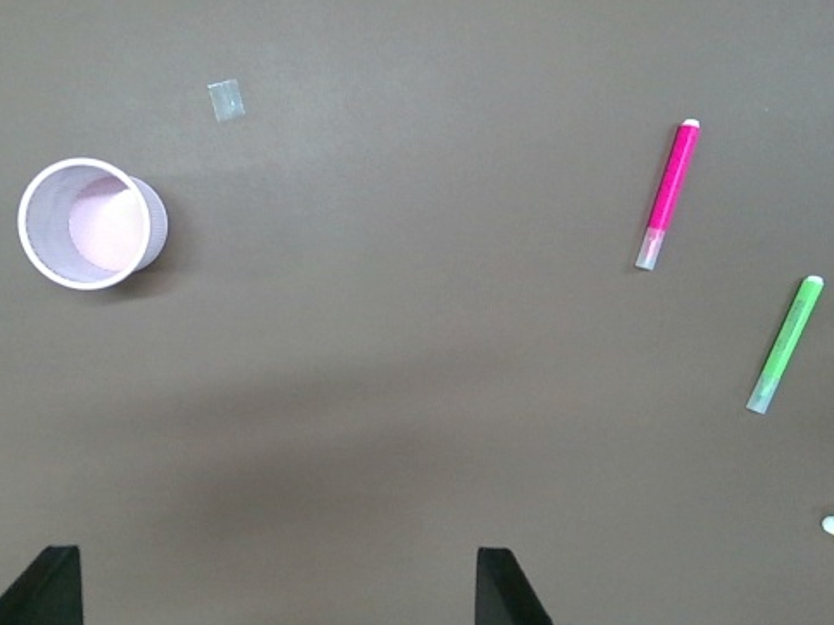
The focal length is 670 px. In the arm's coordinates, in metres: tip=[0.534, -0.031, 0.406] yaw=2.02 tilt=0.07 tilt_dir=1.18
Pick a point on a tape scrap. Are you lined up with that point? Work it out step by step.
Tape scrap: pixel (225, 99)
Spot straight below the gripper: (287, 315)
Error right in the image ≈ -0.046 m
Error up in the image ≈ 0.179 m
Image right, in the arm's axes = (cos(yaw), sin(yaw)) = (cos(2.02), sin(2.02)) = (-0.434, 0.901)
Image up, in the arm's axes = (-sin(yaw), cos(yaw)) = (-0.901, -0.434)
Move = error right × image right + error up × image up = -0.046 × (-0.434, 0.901) + 0.179 × (-0.901, -0.434) = (-0.141, -0.119) m
Goal = tip + move = (0.534, -0.031) + (-0.141, -0.119) = (0.393, -0.150) m
Distance to move = √((-0.141)² + (-0.119)²) = 0.185 m
Lined up (within 0.02 m)? 0.185 ≥ 0.02, so no
